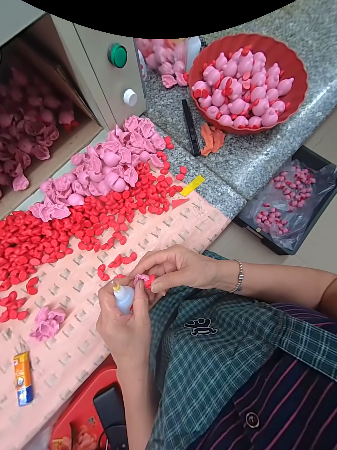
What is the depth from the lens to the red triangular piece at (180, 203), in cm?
37.1
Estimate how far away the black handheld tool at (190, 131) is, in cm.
41.2
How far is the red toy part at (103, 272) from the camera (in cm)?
34.5
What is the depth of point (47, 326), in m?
0.303
